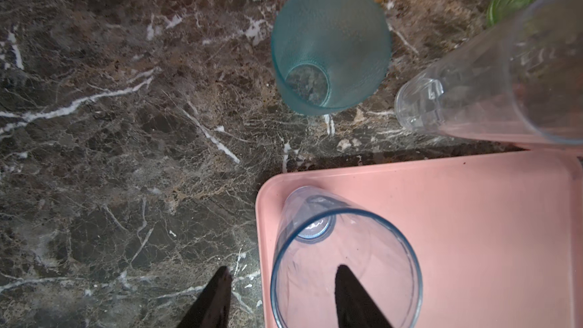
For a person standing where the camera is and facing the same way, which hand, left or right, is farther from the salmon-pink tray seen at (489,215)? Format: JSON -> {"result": "left"}
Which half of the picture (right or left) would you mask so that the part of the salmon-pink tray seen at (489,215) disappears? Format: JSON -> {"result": "right"}
